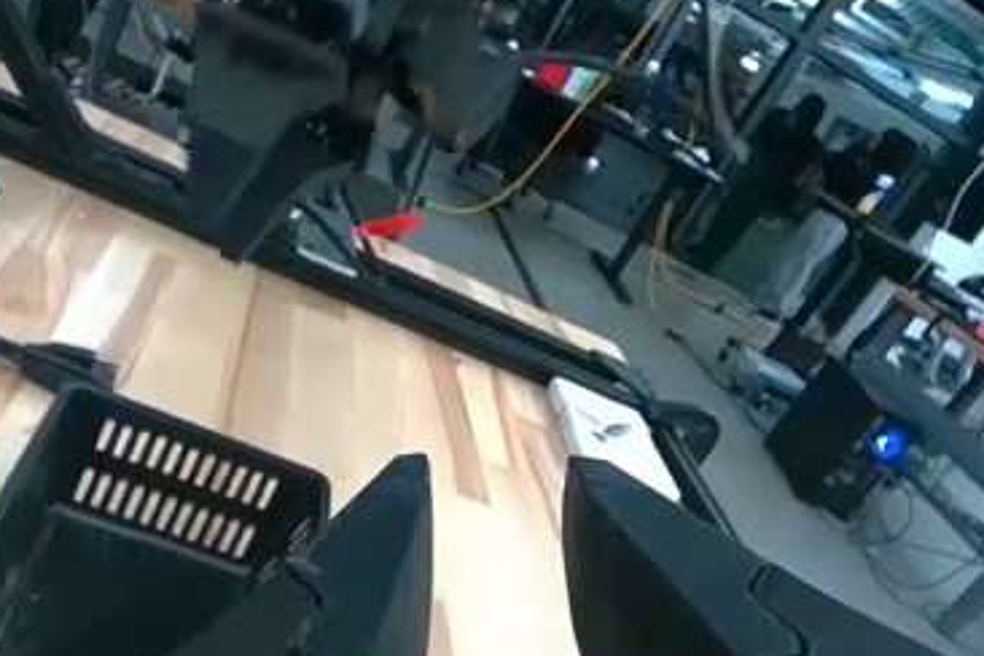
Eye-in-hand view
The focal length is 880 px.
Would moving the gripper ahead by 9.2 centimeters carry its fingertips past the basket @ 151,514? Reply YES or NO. NO.
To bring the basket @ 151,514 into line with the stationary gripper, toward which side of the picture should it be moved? Right.
